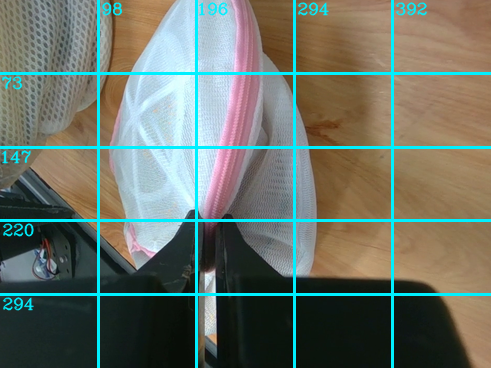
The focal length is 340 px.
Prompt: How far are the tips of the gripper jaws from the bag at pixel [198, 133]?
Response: 3.9 cm.

